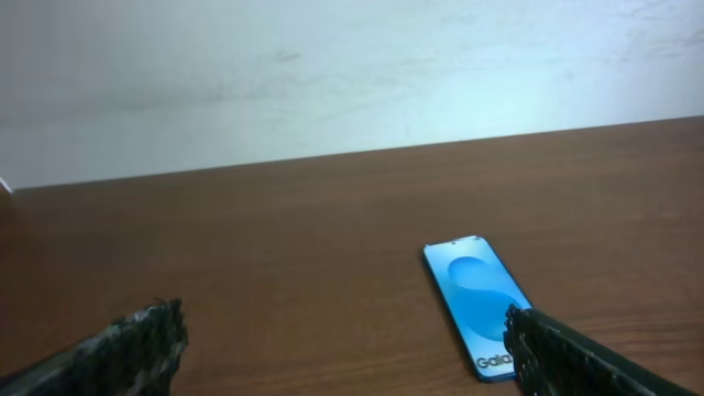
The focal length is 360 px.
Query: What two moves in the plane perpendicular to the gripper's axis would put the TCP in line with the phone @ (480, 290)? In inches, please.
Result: right by 4.9 in, then down by 6.4 in
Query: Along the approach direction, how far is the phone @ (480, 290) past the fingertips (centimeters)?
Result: ~20.2 cm
